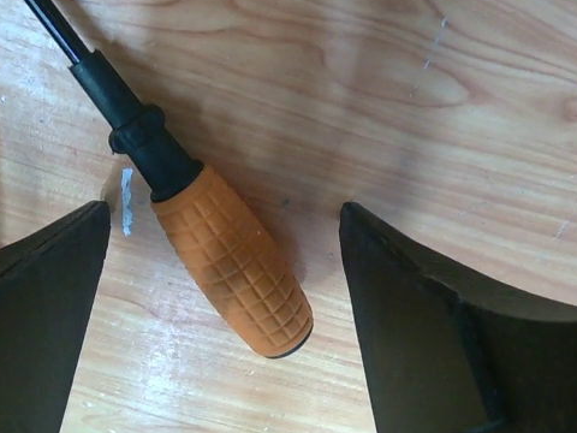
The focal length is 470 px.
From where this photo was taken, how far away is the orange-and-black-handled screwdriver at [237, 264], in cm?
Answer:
Roughly 13 cm from the viewpoint.
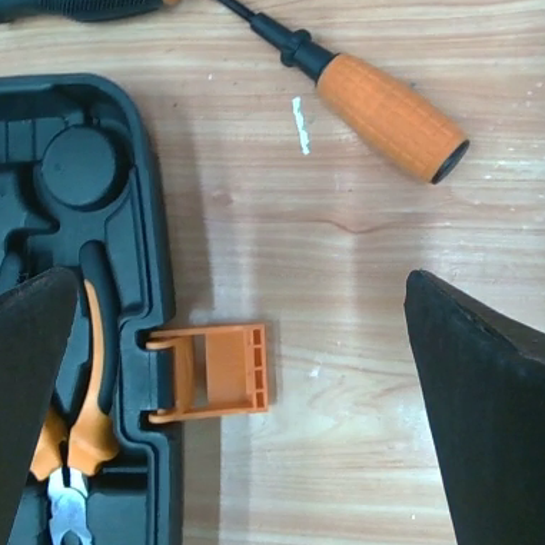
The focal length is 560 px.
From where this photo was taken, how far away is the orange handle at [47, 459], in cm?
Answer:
Roughly 22 cm from the viewpoint.
